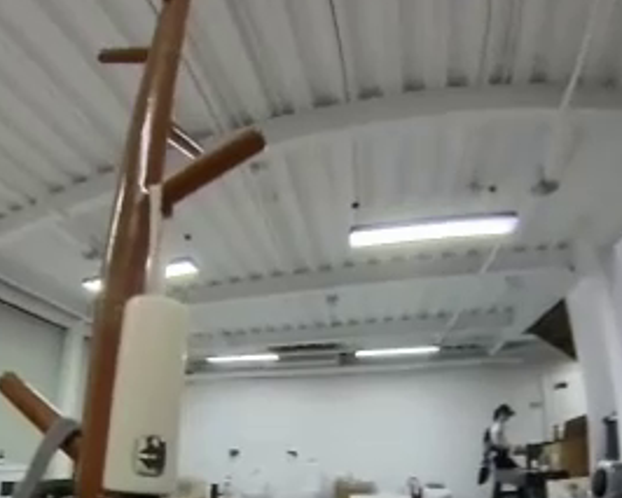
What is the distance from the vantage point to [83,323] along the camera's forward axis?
147.13 inches

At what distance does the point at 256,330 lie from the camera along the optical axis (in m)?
4.975

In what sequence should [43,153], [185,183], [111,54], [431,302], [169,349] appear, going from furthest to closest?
[431,302]
[43,153]
[111,54]
[185,183]
[169,349]

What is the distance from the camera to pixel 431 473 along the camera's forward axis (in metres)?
4.597

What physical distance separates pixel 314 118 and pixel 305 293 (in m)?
1.981

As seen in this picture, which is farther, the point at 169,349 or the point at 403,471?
the point at 403,471

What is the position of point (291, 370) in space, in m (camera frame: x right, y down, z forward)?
(-0.243, 1.812, 5.191)

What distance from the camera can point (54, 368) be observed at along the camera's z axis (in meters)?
3.177

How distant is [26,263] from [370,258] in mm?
3431

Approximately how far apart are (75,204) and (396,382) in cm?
483.5

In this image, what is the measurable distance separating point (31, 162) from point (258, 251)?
1.987 metres

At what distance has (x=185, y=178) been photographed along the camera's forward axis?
23.5 cm

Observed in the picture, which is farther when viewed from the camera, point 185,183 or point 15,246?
point 15,246

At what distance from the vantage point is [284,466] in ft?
14.994

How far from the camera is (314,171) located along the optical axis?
2.479 metres

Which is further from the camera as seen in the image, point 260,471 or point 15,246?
point 260,471

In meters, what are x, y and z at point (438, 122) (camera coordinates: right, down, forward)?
(0.661, -0.653, 1.920)

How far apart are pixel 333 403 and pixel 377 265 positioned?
2.543 m

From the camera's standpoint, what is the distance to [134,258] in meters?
0.192

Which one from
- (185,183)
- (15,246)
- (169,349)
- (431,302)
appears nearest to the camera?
(169,349)

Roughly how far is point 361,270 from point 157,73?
3.409 m

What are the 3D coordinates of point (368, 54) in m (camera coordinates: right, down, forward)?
(0.312, -0.950, 1.796)

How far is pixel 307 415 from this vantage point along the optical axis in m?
4.958
